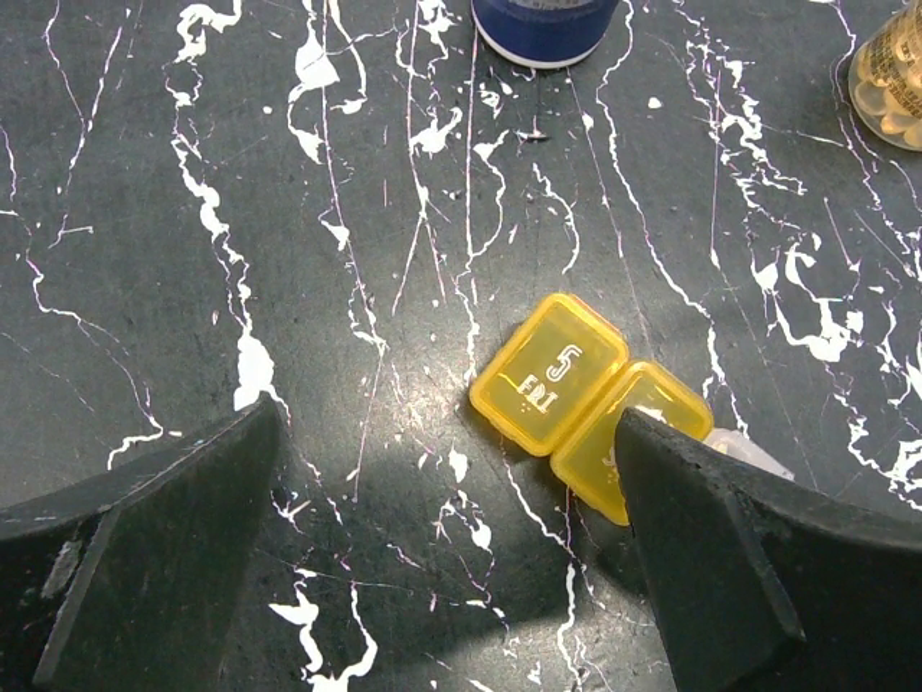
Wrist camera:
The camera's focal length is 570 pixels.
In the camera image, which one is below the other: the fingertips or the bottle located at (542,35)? the fingertips
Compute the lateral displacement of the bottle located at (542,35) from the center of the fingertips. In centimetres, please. 3.1 cm right
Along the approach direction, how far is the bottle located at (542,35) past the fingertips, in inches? approx. 4.6 in
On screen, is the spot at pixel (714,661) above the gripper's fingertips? no
